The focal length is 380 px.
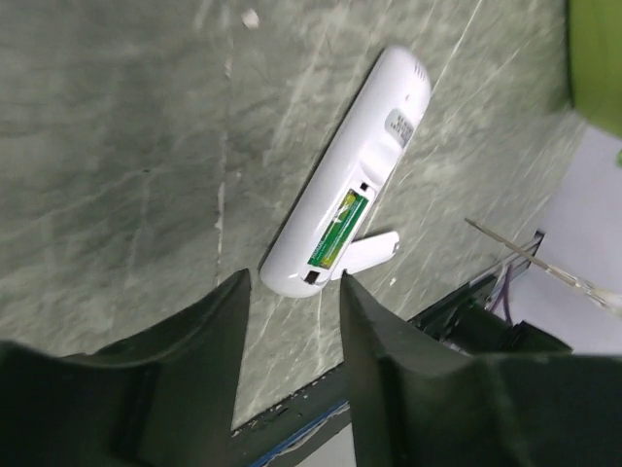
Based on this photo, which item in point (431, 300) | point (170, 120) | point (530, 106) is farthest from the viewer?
point (431, 300)

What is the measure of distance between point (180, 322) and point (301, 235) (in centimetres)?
10.9

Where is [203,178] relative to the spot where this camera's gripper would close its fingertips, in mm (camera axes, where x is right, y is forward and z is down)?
(-38, 9, -42)

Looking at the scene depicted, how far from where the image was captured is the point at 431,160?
27.8 centimetres

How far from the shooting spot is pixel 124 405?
0.053 meters

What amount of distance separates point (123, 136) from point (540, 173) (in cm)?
51.0

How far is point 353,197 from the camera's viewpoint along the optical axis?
0.201m

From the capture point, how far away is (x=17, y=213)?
11.8cm

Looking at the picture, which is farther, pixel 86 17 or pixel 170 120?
pixel 170 120

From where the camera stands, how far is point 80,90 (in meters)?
0.115

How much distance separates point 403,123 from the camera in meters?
0.196

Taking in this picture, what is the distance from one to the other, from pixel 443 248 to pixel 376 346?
0.321 metres

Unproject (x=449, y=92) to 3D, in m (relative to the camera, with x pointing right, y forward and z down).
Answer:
(0.094, 0.253, -0.096)

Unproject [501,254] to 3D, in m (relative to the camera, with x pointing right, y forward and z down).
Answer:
(0.271, 0.537, 0.026)

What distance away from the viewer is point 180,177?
0.151m

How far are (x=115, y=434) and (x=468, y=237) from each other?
0.412m

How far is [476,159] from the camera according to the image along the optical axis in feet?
1.086

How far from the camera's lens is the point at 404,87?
0.616ft

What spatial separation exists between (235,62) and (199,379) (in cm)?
11.6

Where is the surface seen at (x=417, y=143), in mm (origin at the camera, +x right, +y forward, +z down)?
(72, 255, -62)

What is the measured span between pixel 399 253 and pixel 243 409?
16.9 cm

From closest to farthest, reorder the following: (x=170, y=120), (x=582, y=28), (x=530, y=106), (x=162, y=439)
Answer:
(x=162, y=439), (x=170, y=120), (x=582, y=28), (x=530, y=106)

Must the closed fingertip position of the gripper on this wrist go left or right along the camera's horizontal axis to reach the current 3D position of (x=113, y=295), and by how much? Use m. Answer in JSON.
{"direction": "left", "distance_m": 0.074}

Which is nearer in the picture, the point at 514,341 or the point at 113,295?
the point at 113,295

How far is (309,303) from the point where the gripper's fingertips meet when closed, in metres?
0.111

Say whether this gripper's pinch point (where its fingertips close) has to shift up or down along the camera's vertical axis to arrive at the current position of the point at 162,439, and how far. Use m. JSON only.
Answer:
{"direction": "down", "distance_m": 0.018}
